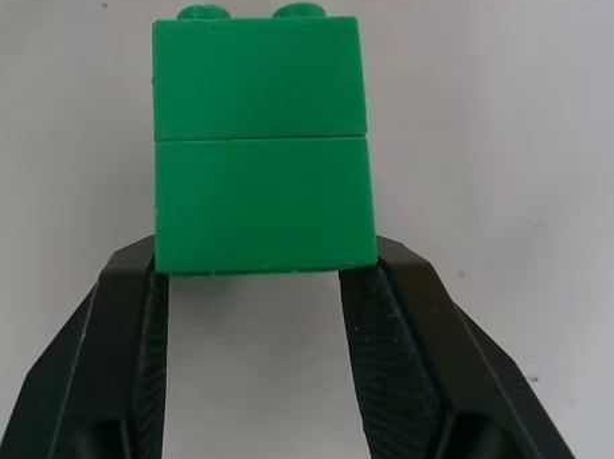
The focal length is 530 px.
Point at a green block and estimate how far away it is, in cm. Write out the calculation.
Pixel: (243, 206)
Opposite edges: (156, 208), (371, 203)
Span in the image = sqrt((371 - 156)^2 + (208 - 203)^2) = 215 px
Actual span ≈ 3.1 cm
Distance = focal length * actual span / span in the image = 530 * 3.1 / 215 = 7.6 cm
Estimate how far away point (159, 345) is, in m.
0.076
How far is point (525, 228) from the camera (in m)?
0.116
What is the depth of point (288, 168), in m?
0.078
